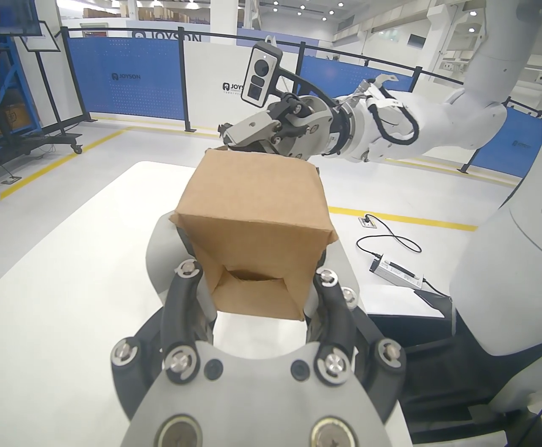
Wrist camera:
Input: In terms of depth, which comes first from the camera: point <269, 218> or the black wheeled stand at <51, 139>? Use a full sentence.
Output: Of point <269, 218> and the black wheeled stand at <51, 139>, the camera is closer to point <269, 218>.
Input: Who's farther from the camera here, point <53, 137> or point <58, 116>? Tell me briefly.
Output: For point <53, 137> versus point <58, 116>, the deeper object is point <58, 116>.
Input: Point <171, 199> vs point <117, 315>: how much deeper into the scene is the first? In mm, please. Use a full sentence.
Output: The distance from the camera to point <171, 199> minus the distance to point <117, 315> comes out to 237 mm.
